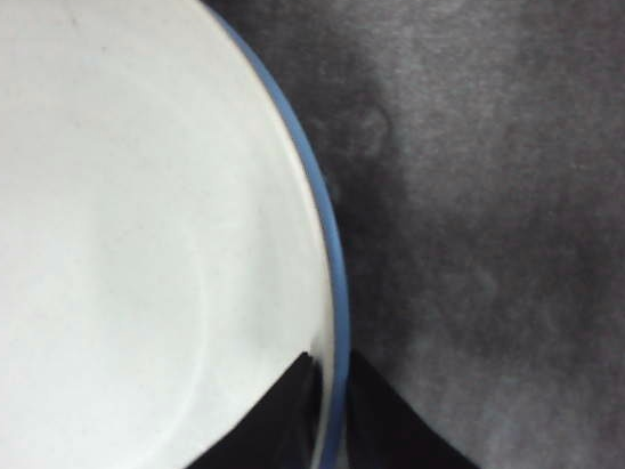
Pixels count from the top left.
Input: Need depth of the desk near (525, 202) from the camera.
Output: The picture puts the desk near (525, 202) at a depth of 13 cm.
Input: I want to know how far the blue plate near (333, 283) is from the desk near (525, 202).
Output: Straight-line distance, the blue plate near (333, 283) to the desk near (525, 202): 5 cm.
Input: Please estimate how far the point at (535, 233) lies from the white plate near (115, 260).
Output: The actual distance between the point at (535, 233) and the white plate near (115, 260) is close to 12 cm.
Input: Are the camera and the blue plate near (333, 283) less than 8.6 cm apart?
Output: No
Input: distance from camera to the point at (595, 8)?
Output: From the lens, the point at (595, 8) is about 13 cm away.
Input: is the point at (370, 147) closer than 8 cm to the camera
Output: No
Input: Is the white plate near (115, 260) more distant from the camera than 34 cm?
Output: No
